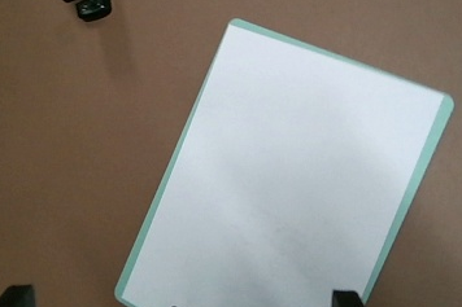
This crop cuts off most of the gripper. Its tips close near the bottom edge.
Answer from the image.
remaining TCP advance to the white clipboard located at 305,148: 30.0 cm
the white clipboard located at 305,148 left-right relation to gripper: Right
